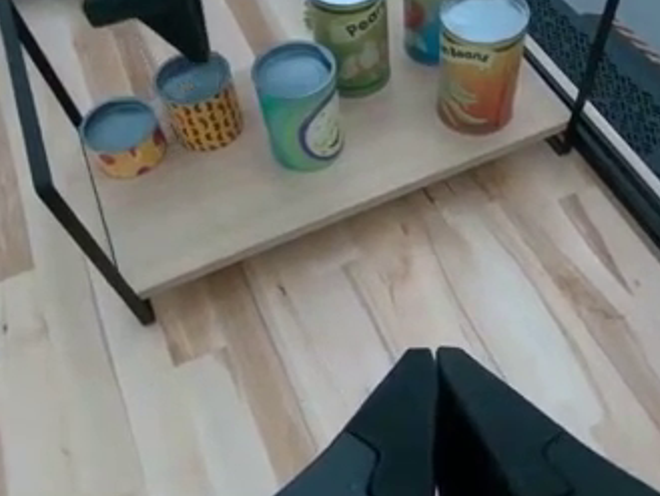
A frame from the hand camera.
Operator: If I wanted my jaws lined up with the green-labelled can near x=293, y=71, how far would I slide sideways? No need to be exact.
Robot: left: 0.07 metres
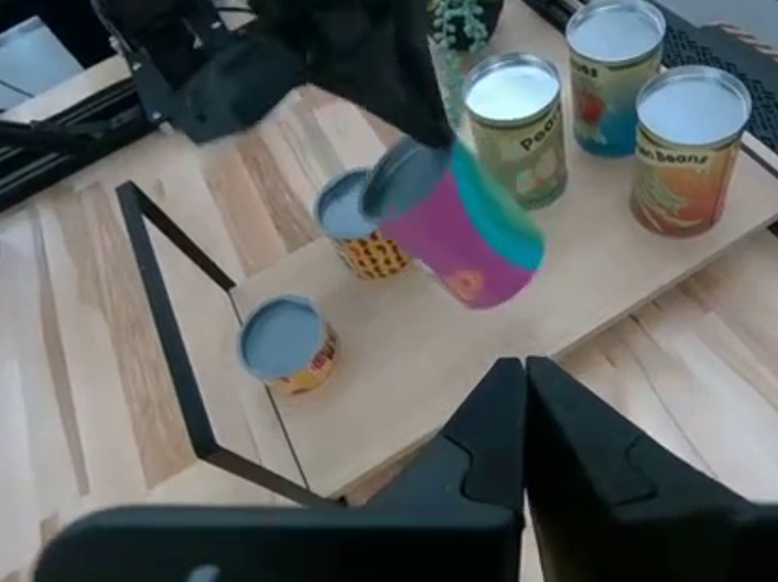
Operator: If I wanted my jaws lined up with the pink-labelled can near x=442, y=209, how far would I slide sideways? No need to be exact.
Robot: left: 0.02 metres
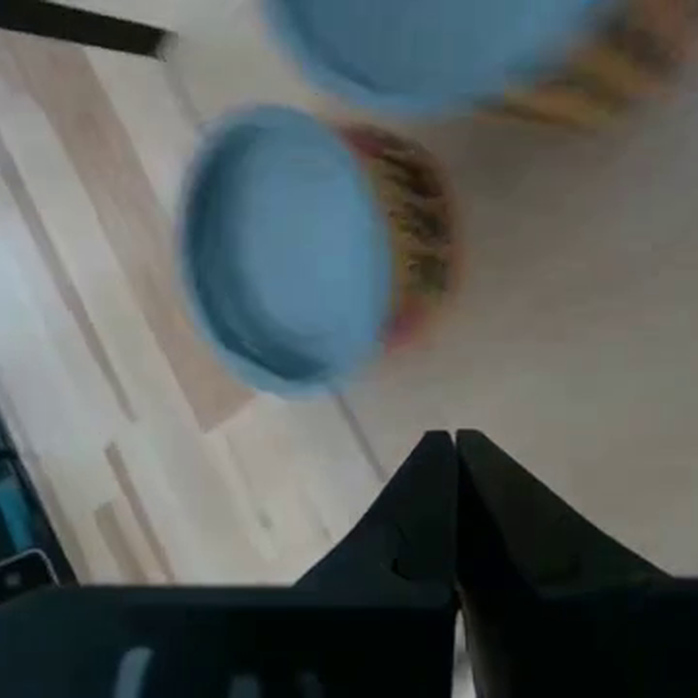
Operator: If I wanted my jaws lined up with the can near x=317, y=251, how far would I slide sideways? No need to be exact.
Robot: left: 0.03 metres
